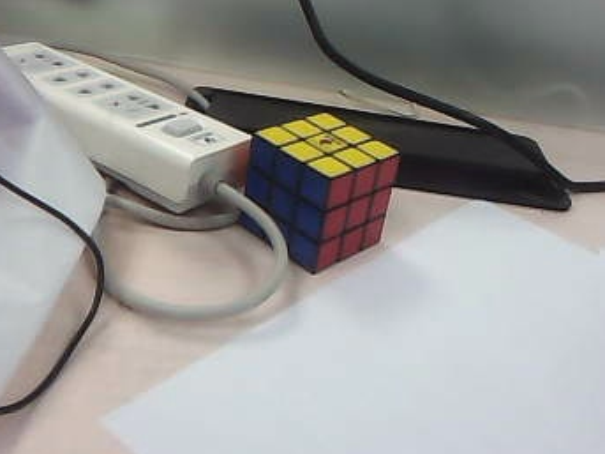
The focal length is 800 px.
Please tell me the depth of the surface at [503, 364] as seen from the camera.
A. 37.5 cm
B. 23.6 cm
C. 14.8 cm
A
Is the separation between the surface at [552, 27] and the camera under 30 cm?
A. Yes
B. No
B
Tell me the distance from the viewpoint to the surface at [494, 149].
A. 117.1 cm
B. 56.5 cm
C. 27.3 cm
B
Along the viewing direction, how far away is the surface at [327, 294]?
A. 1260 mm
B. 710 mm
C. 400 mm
C
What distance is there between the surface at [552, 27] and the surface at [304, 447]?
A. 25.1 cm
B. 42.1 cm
B
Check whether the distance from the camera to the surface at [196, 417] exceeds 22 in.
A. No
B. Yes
A
